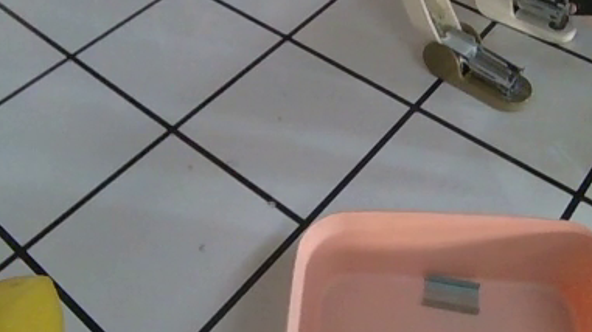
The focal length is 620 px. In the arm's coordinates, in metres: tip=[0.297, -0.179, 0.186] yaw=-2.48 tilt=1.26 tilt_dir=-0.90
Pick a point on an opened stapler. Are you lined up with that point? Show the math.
Opened stapler: pixel (471, 61)
Where the gripper would land if it went straight down: below the picture
Offset right in the picture ≈ 0.080 m
Offset up in the picture ≈ 0.225 m
Picture right, in the arm's axes = (cos(yaw), sin(yaw)) = (cos(-2.48), sin(-2.48)) = (-0.789, -0.614)
Picture up, in the arm's axes = (-sin(yaw), cos(yaw)) = (0.614, -0.789)
Move = offset right × picture right + offset up × picture up = 0.080 × (-0.789, -0.614) + 0.225 × (0.614, -0.789) = (0.075, -0.227) m
New position = tip + move = (0.297, -0.179) + (0.075, -0.227) = (0.372, -0.406) m
Distance to move = √(0.075² + (-0.227)²) = 0.239 m
Lined up (within 0.02 m)? 0.239 ≥ 0.02, so no
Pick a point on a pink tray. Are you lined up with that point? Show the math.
Pink tray: pixel (448, 228)
Where the gripper would land if it went straight down: below the picture
Offset right in the picture ≈ 0.048 m
Offset up in the picture ≈ 0.104 m
Picture right, in the arm's axes = (cos(yaw), sin(yaw)) = (cos(-2.48), sin(-2.48)) = (-0.789, -0.614)
Picture up, in the arm's axes = (-sin(yaw), cos(yaw)) = (0.614, -0.789)
Move = offset right × picture right + offset up × picture up = 0.048 × (-0.789, -0.614) + 0.104 × (0.614, -0.789) = (0.026, -0.112) m
New position = tip + move = (0.297, -0.179) + (0.026, -0.112) = (0.323, -0.291) m
Distance to move = √(0.026² + (-0.112)²) = 0.115 m
Lined up (within 0.02 m)? 0.115 ≥ 0.02, so no
